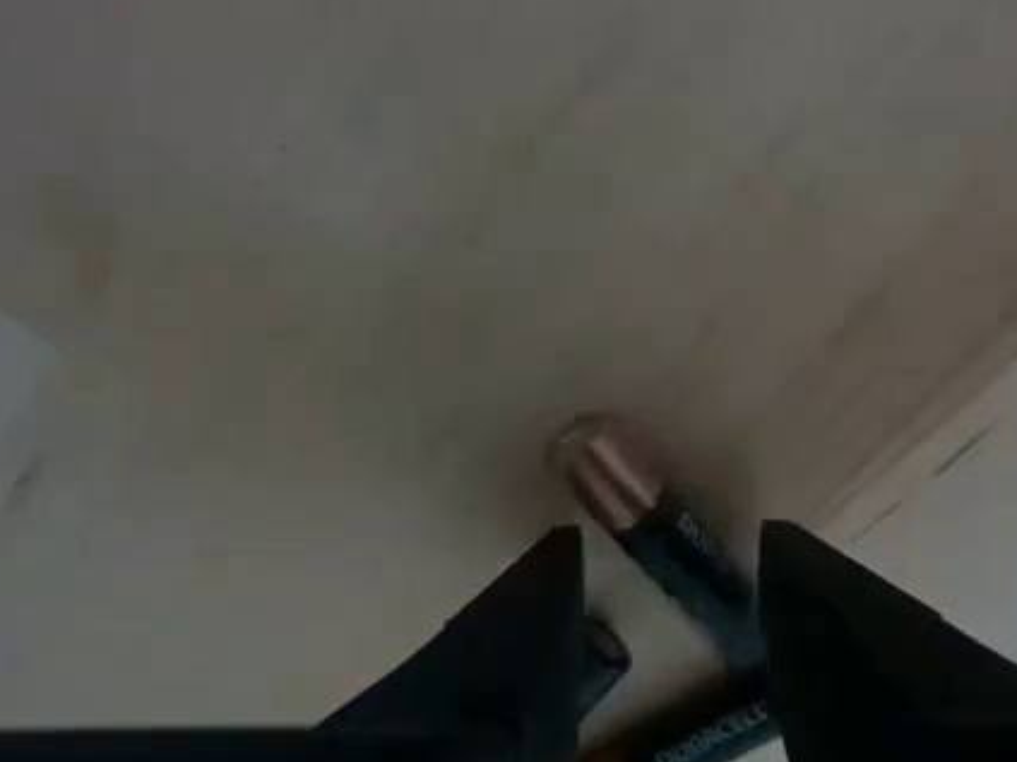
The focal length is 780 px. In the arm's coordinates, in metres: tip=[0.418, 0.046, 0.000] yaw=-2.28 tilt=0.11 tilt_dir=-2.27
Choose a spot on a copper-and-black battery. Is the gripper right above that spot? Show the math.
Copper-and-black battery: pixel (635, 532)
Spot straight below the gripper: (656, 550)
Error right in the picture: about -0.004 m
Error up in the picture: about 0.005 m
Picture right, in the arm's axes = (cos(yaw), sin(yaw)) = (cos(-2.28), sin(-2.28)) = (-0.651, -0.759)
Picture up, in the arm's axes = (-sin(yaw), cos(yaw)) = (0.759, -0.651)
Move = error right * picture right + error up * picture up = -0.004 * (-0.651, -0.759) + 0.005 * (0.759, -0.651) = (0.006, 0.000) m
Target = tip + move = (0.418, 0.046) + (0.006, 0.000) = (0.424, 0.046) m
Distance to move = sqrt(0.006^2 + 0.000^2) = 0.006 m
Lined up (within 0.02 m)? 0.006 < 0.02, so yes
